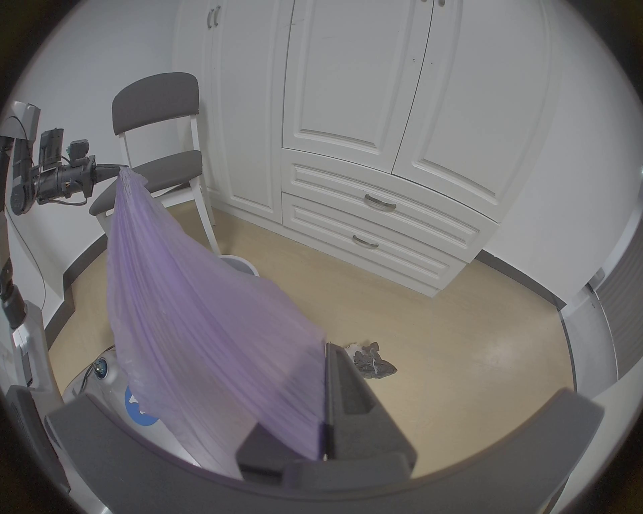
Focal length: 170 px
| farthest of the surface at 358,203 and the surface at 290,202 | The surface at 290,202. |
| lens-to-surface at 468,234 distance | 46.5 centimeters. |
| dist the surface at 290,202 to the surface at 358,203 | 29.7 centimeters. |
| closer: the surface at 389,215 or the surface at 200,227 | The surface at 389,215. |
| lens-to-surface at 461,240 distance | 49.2 centimeters. |
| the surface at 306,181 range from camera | 62.1 centimeters. |
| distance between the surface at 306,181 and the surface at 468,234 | 59.9 centimeters. |
